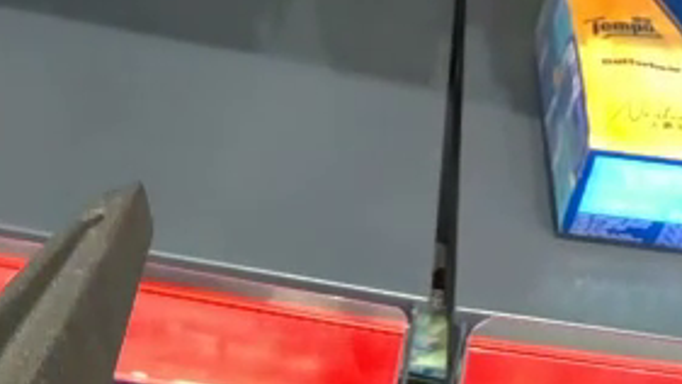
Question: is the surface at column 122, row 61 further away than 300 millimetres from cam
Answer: Yes.

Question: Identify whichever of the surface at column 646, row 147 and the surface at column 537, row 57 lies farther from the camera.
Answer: The surface at column 537, row 57.

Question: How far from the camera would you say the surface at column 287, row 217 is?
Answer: 308 millimetres.

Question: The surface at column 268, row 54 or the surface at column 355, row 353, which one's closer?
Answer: The surface at column 355, row 353.

